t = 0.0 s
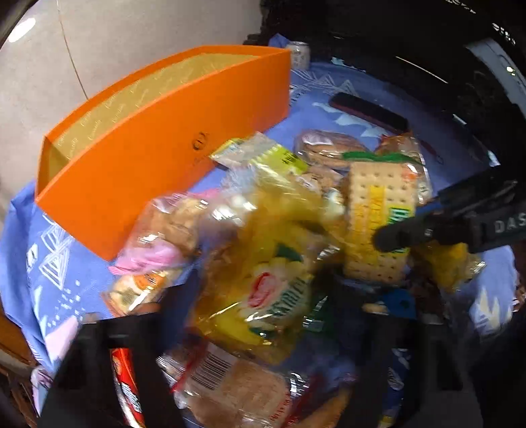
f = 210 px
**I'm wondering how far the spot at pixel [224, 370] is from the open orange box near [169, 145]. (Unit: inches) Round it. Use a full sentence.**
The real-world distance between the open orange box near [169, 145] and the spot at pixel [224, 370] is approximately 8 inches.

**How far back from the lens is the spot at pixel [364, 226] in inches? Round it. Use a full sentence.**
The distance from the camera to the spot at pixel [364, 226] is 5 inches.

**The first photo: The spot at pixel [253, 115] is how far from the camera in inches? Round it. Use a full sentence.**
The distance between the camera and the spot at pixel [253, 115] comes out to 10 inches.

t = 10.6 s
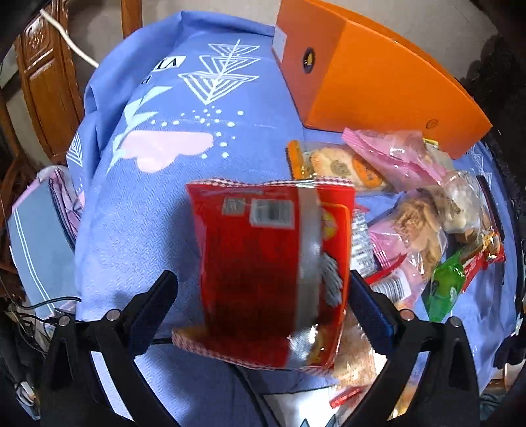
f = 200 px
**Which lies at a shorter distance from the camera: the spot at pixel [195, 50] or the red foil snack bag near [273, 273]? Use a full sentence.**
The spot at pixel [195, 50] and the red foil snack bag near [273, 273] differ in depth, and the closer of them is the red foil snack bag near [273, 273].

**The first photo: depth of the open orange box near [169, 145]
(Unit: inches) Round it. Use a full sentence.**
The estimated depth of the open orange box near [169, 145] from the camera is 7 inches.

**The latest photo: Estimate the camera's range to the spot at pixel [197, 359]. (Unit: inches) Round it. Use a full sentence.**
The estimated depth of the spot at pixel [197, 359] from the camera is 4 inches.

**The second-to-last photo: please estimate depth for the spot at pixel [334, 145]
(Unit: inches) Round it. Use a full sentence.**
The depth at the spot at pixel [334, 145] is 8 inches.

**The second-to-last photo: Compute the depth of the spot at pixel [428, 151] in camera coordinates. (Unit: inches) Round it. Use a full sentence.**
Relative to the camera, the spot at pixel [428, 151] sits at a depth of 11 inches.

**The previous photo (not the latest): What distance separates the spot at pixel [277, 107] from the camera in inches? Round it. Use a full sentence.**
Looking through the camera, the spot at pixel [277, 107] is about 11 inches away.

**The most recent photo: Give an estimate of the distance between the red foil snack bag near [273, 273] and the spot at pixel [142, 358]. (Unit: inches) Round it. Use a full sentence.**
The actual distance between the red foil snack bag near [273, 273] and the spot at pixel [142, 358] is close to 4 inches.

